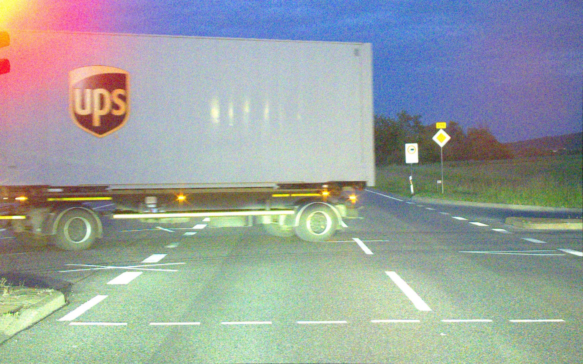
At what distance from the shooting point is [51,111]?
1858 centimetres

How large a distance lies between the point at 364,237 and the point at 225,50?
497 centimetres

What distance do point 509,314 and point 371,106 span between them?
1041cm

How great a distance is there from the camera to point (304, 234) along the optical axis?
879 inches

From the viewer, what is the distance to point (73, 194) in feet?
64.2

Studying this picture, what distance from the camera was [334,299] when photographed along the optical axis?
467 inches

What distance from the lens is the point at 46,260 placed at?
56.1ft

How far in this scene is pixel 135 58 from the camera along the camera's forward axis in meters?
19.1

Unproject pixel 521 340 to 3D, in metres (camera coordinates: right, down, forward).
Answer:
(2.01, 1.40, 9.02)

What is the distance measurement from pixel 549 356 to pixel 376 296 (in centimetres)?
391

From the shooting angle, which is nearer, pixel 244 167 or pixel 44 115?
pixel 44 115

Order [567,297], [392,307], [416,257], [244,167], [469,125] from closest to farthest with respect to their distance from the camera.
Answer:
[392,307]
[567,297]
[416,257]
[244,167]
[469,125]

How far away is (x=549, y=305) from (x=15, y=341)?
18.8ft

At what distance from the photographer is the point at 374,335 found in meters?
9.29

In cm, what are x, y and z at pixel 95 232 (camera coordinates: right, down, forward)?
(-359, 99, 1918)

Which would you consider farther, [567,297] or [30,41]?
[30,41]

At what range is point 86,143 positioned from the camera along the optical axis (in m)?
18.8

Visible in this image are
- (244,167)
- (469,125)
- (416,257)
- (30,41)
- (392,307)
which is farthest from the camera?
(469,125)

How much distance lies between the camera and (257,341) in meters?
8.95

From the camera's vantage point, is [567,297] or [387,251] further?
[387,251]

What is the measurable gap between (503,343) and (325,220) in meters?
11.7

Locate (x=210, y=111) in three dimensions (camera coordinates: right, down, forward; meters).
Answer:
(-1.50, -1.26, 19.64)

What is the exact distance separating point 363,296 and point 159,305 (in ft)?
7.83
